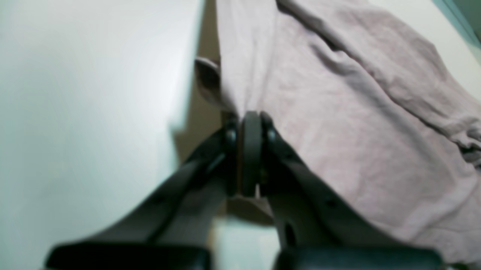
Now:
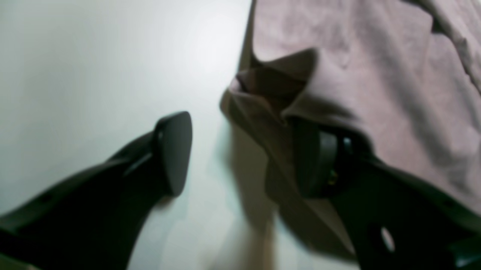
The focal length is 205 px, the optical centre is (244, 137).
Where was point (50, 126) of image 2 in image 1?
out of view
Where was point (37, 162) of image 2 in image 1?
out of view
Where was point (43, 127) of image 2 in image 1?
out of view
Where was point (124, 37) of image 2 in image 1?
[27, 174]
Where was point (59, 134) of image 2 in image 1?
out of view
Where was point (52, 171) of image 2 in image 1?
out of view
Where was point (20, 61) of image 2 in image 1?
out of view
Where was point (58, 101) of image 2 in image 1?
out of view
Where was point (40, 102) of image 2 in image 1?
out of view
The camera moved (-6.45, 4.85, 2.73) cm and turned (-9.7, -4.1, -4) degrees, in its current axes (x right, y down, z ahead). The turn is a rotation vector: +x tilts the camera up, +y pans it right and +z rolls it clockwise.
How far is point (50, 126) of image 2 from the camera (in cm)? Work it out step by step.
Same point in image 1: out of view, so can't triangulate
Depth ≈ 10.3 cm
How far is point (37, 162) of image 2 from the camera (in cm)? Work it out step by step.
Same point in image 1: out of view, so can't triangulate
Depth ≈ 10.1 cm
